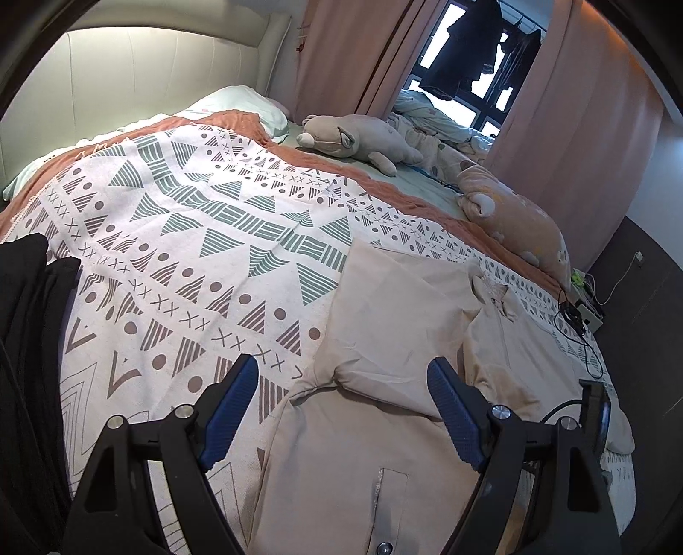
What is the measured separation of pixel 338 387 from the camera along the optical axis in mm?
236

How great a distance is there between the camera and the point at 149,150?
351 mm

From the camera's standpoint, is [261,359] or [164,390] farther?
[261,359]

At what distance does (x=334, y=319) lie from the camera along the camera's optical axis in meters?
0.314

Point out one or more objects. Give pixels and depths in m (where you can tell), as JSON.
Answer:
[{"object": "small box", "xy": [585, 308]}, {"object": "large beige jacket", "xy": [384, 470], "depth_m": 0.185}, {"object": "patterned bedspread", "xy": [192, 239], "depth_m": 0.328}, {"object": "grey plush toy", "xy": [359, 137], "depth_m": 0.889}, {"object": "peach pillow", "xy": [512, 222], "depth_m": 0.828}]

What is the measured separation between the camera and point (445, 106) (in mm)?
1697

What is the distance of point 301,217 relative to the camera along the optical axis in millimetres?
466

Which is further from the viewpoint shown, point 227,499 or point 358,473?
point 358,473

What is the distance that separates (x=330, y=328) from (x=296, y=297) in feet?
0.185

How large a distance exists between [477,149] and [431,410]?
1.712 m

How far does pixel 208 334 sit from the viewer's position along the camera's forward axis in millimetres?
233

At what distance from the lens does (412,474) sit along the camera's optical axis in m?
0.186

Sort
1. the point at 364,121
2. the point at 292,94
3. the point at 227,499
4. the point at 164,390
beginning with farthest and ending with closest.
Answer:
the point at 292,94 > the point at 364,121 > the point at 164,390 > the point at 227,499

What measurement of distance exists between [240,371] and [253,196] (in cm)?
44.1

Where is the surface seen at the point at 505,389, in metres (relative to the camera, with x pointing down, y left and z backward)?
(0.137, -0.224, -0.283)

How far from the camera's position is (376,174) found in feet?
3.012

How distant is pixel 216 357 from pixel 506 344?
0.460m

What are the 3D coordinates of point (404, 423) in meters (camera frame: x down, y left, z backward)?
(0.132, -0.064, -0.227)
